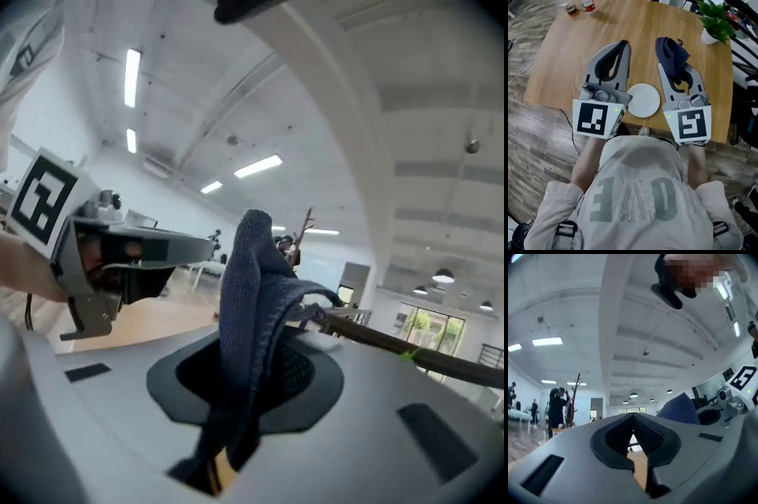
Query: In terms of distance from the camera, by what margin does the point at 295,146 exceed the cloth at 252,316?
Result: The point at 295,146 is 2.61 meters farther back.
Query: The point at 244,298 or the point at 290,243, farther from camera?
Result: That would be the point at 290,243.
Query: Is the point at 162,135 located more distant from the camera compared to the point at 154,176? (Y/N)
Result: N.
